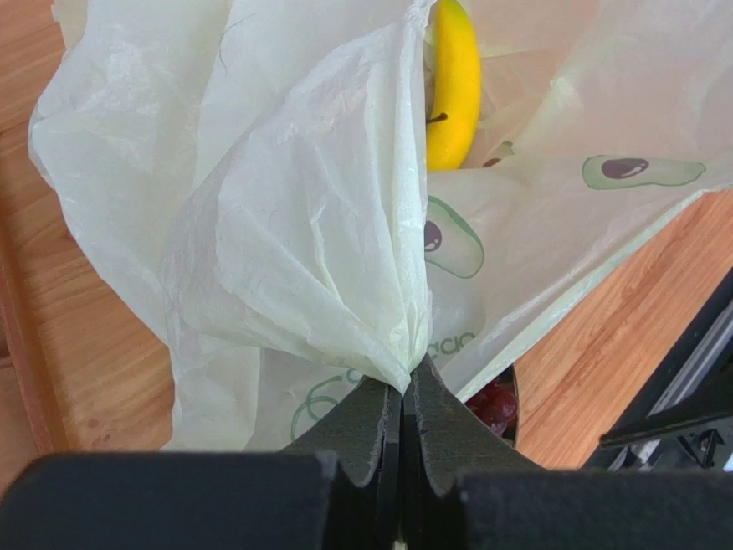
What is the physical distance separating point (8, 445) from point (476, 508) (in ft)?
1.126

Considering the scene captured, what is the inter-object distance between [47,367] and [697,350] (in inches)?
21.66

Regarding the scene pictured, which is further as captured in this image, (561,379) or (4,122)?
(561,379)

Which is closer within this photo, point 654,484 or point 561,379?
point 654,484

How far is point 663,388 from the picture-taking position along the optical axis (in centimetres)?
49.5

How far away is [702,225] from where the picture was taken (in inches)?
21.24

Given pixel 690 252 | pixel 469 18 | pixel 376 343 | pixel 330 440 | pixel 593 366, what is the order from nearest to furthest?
pixel 330 440 < pixel 376 343 < pixel 469 18 < pixel 593 366 < pixel 690 252

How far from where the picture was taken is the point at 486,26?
0.404 metres

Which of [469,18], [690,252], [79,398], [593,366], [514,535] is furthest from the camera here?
[690,252]

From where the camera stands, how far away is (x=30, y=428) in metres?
0.306

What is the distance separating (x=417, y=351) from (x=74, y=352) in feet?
0.897

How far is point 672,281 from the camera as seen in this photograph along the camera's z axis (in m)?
0.512

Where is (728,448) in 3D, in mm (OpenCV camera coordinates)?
(348, 167, 491)

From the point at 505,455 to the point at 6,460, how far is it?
318mm

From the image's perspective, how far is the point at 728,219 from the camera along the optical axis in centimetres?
55.7

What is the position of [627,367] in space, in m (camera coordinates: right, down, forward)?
(0.238, 0.085, 0.477)

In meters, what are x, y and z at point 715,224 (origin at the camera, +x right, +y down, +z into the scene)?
(0.369, -0.053, 0.548)

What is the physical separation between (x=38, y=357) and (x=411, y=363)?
0.873 feet

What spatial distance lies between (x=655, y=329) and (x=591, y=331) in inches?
3.25

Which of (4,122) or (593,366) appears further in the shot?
(593,366)

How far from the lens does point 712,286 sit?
0.533m

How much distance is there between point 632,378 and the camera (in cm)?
47.8

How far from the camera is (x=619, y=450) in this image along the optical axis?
18.33 inches
